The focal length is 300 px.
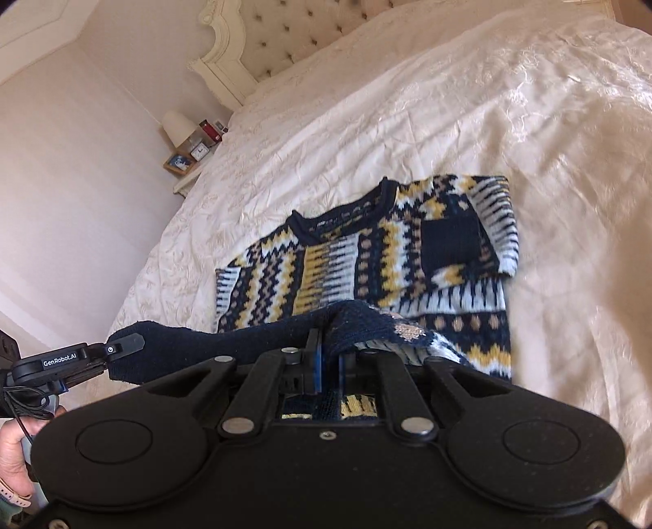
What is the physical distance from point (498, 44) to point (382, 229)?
0.679 metres

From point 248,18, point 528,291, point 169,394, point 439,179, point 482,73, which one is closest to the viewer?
point 169,394

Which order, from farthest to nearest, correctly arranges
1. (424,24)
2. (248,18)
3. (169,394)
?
1. (248,18)
2. (424,24)
3. (169,394)

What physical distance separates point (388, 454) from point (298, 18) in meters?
1.774

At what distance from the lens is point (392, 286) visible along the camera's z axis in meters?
0.313

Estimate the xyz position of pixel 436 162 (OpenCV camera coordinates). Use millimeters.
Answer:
(158, -153, 409)

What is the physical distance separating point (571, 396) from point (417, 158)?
1.271 ft

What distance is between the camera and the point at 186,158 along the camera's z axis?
169.8 centimetres

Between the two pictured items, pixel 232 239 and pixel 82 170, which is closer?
pixel 232 239

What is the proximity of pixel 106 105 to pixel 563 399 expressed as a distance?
2180 mm

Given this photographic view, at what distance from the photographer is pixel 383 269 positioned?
12.99 inches

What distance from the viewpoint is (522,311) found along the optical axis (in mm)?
227

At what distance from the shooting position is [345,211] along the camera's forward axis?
454 mm

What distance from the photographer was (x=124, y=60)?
46.36 inches

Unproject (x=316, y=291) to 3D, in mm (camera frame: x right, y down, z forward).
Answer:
(-17, 31, 374)

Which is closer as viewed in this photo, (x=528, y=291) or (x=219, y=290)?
(x=528, y=291)

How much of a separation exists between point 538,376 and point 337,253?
280 millimetres

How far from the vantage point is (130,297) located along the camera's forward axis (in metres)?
0.741

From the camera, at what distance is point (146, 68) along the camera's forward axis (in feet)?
4.136

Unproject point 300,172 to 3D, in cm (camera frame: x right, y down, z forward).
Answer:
(-6.2, -20.2, 62.6)

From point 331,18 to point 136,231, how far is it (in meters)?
1.593

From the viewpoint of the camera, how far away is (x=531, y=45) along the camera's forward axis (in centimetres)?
46.5

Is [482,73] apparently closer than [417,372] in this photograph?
No
